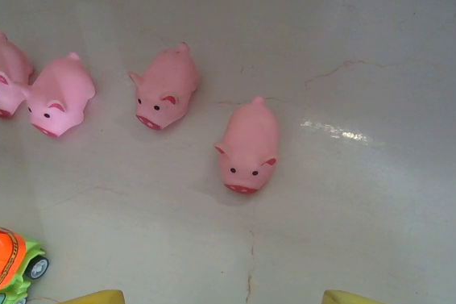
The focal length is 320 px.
Q1. Of the two, the pink pig @ (169, 81) and the orange-topped toy @ (3, 260), which one is farther back?
A1. The pink pig.

Q2. Does the pink pig @ (169, 81) measure wider than 6 centimeters across?
A2. No.

